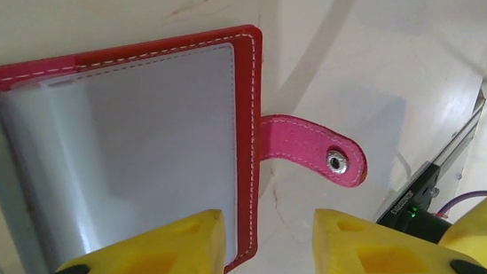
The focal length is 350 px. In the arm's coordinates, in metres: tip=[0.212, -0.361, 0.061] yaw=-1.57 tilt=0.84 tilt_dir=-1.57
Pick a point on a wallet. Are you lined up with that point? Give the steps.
Wallet: pixel (135, 137)
Going straight down, the gripper lands at: (191, 175)
Offset right in the image ≈ -0.015 m
Offset up in the image ≈ 0.021 m
Image right, in the arm's axes = (cos(yaw), sin(yaw)) = (cos(-1.57), sin(-1.57)) = (0.001, -1.000)
Image up, in the arm's axes = (-sin(yaw), cos(yaw)) = (1.000, 0.001)
Move = offset right · image right + offset up · image up = -0.015 · (0.001, -1.000) + 0.021 · (1.000, 0.001) = (0.021, 0.015) m
Target = tip + move = (0.212, -0.361) + (0.021, 0.015) = (0.233, -0.346) m
Length of the move = √(0.021² + 0.015²) = 0.026 m
Lined up (within 0.02 m)? 0.026 ≥ 0.02, so no
